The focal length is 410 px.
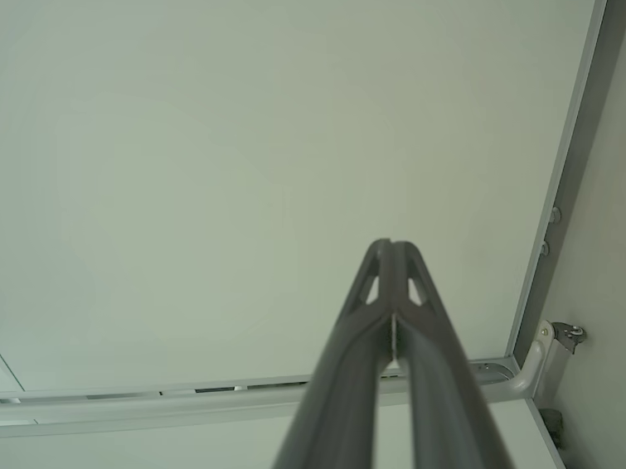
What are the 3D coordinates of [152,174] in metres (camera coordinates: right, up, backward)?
(-0.268, 0.103, -0.736)

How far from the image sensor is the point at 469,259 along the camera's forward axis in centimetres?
82.2

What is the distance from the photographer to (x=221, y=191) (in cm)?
75.5

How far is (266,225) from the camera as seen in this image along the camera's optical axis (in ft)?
2.596

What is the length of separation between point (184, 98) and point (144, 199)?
0.198 metres

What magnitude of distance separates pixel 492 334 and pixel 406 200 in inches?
17.23

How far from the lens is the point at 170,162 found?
725 mm

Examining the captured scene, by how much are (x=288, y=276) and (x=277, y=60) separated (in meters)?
0.418

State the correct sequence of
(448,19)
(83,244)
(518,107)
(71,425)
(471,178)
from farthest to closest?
(71,425) > (83,244) > (471,178) > (518,107) > (448,19)

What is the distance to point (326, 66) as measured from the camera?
639 mm

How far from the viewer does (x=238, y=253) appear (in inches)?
32.36

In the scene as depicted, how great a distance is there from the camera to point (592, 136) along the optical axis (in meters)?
0.688

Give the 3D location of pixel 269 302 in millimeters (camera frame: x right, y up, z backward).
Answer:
(-88, -141, -886)

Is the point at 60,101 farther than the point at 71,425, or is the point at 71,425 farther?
the point at 71,425

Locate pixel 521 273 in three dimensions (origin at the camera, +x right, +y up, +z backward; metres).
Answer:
(0.458, -0.088, -0.837)

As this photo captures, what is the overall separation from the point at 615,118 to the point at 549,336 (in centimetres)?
43.8

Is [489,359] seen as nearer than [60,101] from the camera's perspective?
No

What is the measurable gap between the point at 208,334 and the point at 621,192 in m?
0.858

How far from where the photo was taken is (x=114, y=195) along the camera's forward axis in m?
0.755

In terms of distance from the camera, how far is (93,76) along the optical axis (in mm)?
648

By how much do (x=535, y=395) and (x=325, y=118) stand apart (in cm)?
82.6

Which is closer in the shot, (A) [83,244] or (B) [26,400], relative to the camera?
(A) [83,244]

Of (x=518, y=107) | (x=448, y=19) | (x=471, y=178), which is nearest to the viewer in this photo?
(x=448, y=19)
